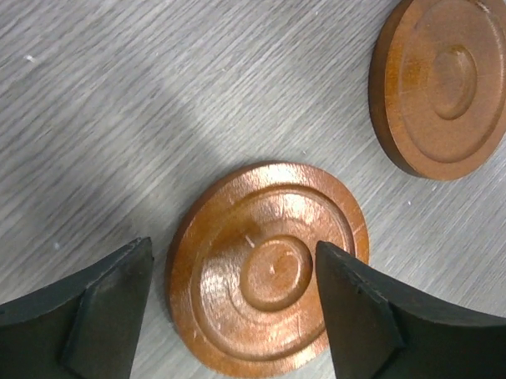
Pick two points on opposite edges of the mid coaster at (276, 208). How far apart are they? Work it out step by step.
Real size ≈ 10.6 cm
Edges: (213, 368), (310, 166)
Apparent size = √((310 − 213)² + (368 − 166)²) = 224 px
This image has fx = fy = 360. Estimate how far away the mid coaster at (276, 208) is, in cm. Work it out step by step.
Distance from the camera = focal length × real size ÷ apparent size = 360 × 10.6 ÷ 224 = 17.0 cm
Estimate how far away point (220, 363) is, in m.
0.17
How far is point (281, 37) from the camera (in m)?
0.16
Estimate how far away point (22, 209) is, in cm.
13.4
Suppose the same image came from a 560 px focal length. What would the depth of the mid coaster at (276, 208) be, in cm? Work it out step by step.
Distance from the camera = focal length × real size ÷ apparent size = 560 × 10.6 ÷ 224 = 26.5 cm
